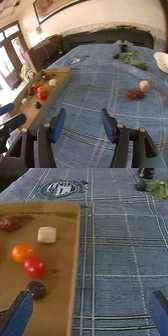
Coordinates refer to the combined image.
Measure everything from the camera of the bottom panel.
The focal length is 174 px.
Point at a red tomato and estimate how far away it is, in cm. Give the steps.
Location: (34, 266)
Opposite edges: (28, 257), (40, 277)
Size in pixels = sqrt((40 - 28)^2 + (277 - 257)^2) = 23 px
True size ≈ 3.3 cm
Depth = focal length * true size / size in pixels = 174 * 3.3 / 23 = 25.0 cm
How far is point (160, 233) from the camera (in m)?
0.335
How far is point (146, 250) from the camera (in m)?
0.300
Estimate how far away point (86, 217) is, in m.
0.364
